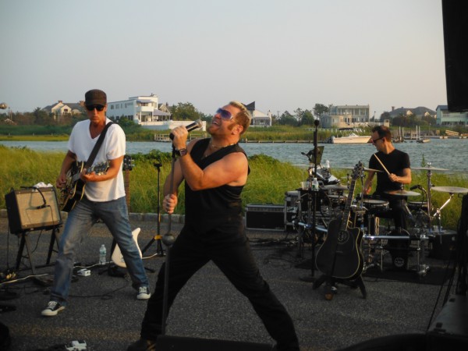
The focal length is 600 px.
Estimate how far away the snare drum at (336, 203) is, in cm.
851.2
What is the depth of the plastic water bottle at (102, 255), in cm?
807.8
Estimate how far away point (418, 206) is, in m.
8.71
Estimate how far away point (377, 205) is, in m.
8.05
